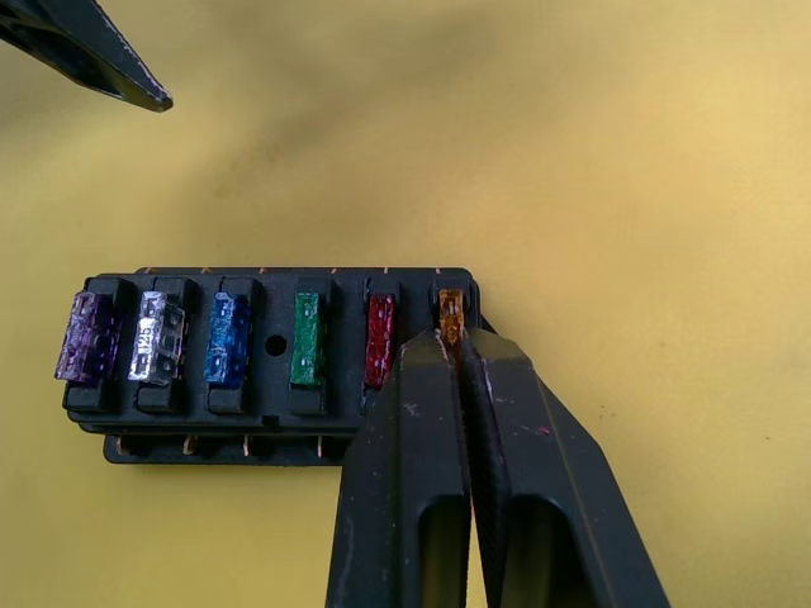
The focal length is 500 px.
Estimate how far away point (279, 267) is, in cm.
13.8
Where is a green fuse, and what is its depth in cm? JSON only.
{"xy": [307, 337], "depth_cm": 11.8}
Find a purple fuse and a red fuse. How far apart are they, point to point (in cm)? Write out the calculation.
Purple fuse: pixel (89, 337), depth: about 11.8 cm
Red fuse: pixel (378, 340), depth: about 12.1 cm
Gap in the image plane: about 6.9 cm
Depth gap = 12.1 - 11.8 = 0.3 cm
Distance = sqrt(gap in the image plane^2 + depth gap^2) = sqrt(6.9^2 + 0.3^2) = 6.9 cm
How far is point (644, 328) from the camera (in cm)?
13.7
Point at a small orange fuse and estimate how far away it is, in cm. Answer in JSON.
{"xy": [450, 313], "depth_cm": 11.1}
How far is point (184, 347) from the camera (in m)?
0.124
